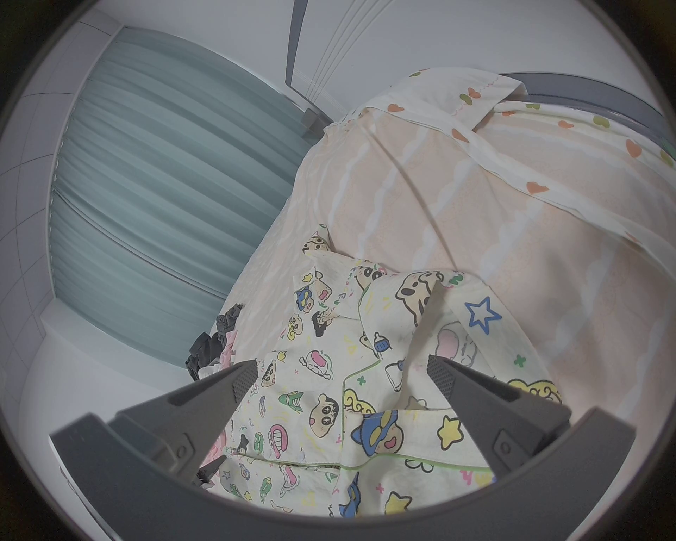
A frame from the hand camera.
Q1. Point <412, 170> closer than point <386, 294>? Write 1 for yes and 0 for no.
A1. 0

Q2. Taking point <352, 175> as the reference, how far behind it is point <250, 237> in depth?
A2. Close to 1202 millimetres.

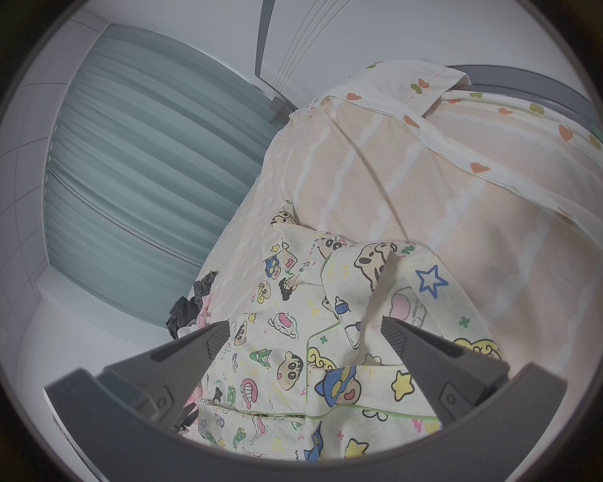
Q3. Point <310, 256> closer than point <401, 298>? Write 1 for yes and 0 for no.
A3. 0

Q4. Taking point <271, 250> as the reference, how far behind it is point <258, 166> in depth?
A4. Close to 1017 millimetres.

